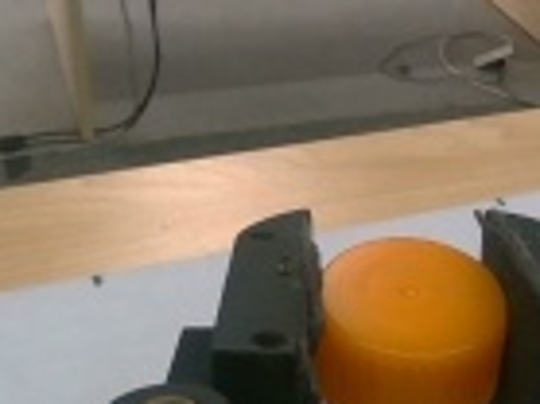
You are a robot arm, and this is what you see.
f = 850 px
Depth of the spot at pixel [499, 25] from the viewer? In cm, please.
216.0
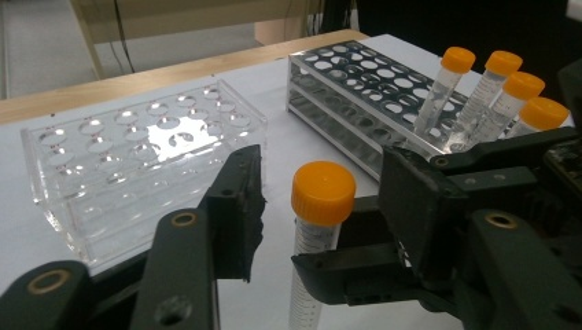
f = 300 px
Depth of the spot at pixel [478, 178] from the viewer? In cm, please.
11.5
